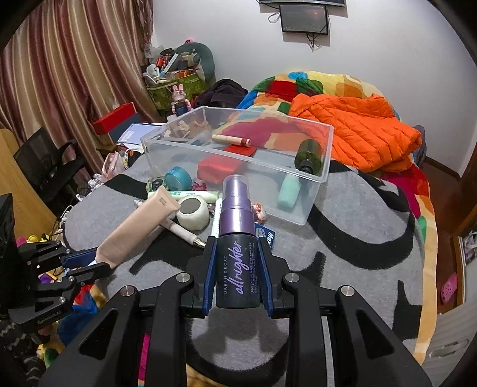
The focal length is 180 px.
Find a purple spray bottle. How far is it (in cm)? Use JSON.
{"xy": [237, 290], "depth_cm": 8.8}
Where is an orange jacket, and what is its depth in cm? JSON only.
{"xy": [370, 140], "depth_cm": 38.0}
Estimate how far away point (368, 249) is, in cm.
16.9
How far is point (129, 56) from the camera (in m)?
1.26
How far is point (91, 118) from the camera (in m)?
1.27
